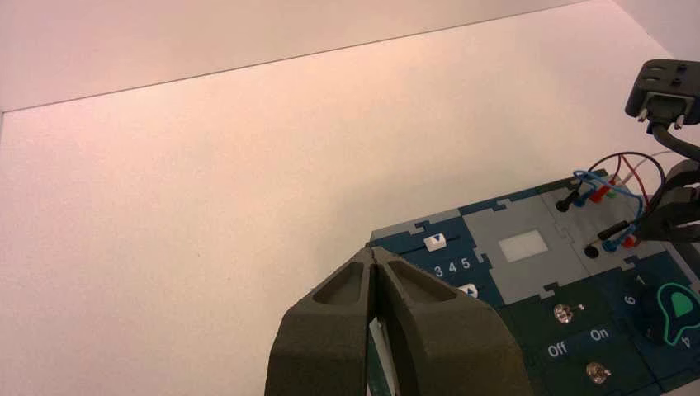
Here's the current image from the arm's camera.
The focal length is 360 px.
So how far away from us is pixel (201, 269) in this picture? I need it in cm.
=> Close to 42.2 cm.
Distance, pixel (557, 375) to pixel (176, 299)? I need it in cm.
=> Approximately 39.2 cm.
What's the distance from my viewpoint to pixel (461, 90)? I need it in cm.
=> 58.4 cm.
What's farther from the viewpoint: pixel (692, 250) or pixel (366, 289)?
=> It would be pixel (692, 250).
How far into the scene is pixel (319, 120), counting from the camera? I need it in cm.
=> Maybe 53.8 cm.
What's the depth to pixel (557, 375)? I need it in cm.
=> 31.0 cm.
